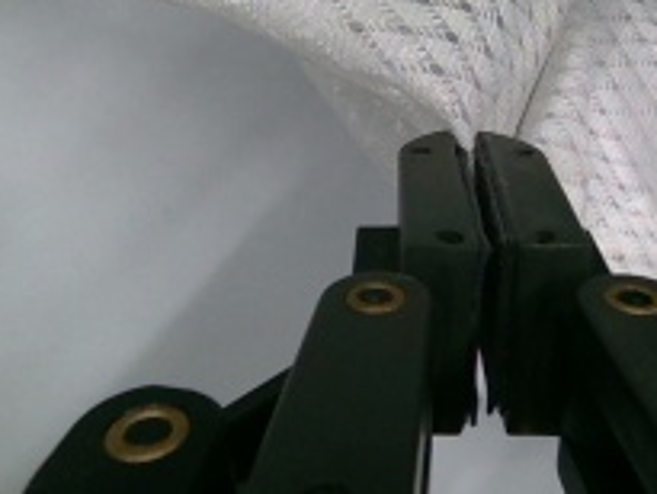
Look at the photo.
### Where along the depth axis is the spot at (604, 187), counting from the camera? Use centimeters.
16.3 centimeters

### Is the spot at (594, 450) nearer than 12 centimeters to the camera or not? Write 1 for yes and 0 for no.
1

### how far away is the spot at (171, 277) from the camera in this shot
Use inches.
6.2 inches

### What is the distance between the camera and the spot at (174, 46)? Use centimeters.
17.4 centimeters

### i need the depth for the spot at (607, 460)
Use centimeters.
7.0 centimeters

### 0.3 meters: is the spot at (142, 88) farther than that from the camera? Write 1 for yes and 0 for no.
0

